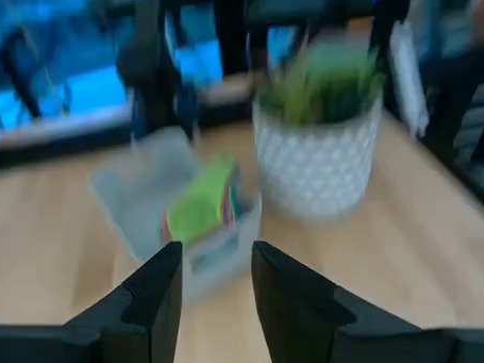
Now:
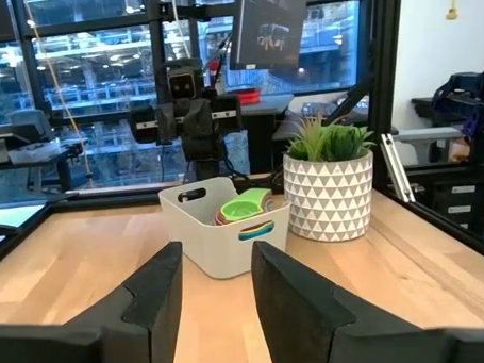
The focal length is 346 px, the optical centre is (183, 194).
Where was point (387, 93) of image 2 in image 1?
out of view
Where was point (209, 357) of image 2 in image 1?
out of view
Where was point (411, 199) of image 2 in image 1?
[423, 123]
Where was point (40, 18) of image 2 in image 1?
out of view
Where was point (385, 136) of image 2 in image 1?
[399, 27]
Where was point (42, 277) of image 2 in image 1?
out of view
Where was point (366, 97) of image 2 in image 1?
out of view
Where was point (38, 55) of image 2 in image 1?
out of view
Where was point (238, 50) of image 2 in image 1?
out of view
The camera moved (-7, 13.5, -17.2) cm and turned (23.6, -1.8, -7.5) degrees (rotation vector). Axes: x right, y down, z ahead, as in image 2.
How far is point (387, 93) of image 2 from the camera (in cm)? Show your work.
Same point in image 1: out of view, so can't triangulate
Depth: about 69.6 cm
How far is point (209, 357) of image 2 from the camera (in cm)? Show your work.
Same point in image 1: out of view, so can't triangulate
Depth: about 33.1 cm
